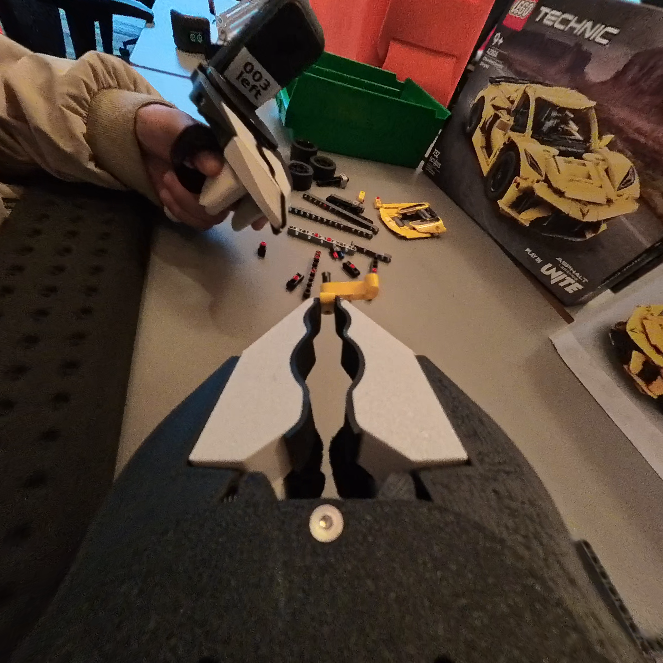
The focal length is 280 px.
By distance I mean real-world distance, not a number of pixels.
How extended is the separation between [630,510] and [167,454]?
0.354m

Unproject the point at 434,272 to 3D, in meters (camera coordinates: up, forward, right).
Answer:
(0.079, 0.373, 0.138)

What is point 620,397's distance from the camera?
0.283 metres

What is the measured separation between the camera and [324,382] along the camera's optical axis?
0.231m

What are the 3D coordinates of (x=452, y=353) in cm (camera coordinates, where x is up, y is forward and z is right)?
(-2.3, 29.0, 12.6)

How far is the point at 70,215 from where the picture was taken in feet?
0.791

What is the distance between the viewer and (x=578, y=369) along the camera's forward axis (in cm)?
31.4

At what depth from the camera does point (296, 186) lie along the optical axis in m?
0.402

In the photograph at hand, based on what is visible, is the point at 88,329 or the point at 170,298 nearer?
the point at 88,329

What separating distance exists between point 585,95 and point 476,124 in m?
0.150

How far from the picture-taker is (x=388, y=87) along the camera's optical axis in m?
0.610

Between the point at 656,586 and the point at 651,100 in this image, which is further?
the point at 651,100

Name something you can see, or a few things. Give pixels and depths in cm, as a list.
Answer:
- yellow car panel (412, 219): 43.9 cm
- kit box (559, 150): 37.6 cm
- green bin (358, 114): 46.9 cm

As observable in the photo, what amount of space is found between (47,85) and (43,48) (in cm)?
102.9

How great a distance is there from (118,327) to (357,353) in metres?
0.191

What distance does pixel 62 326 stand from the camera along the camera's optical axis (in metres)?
0.184

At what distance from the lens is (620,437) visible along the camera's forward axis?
0.278 metres

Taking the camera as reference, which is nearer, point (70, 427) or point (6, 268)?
point (70, 427)
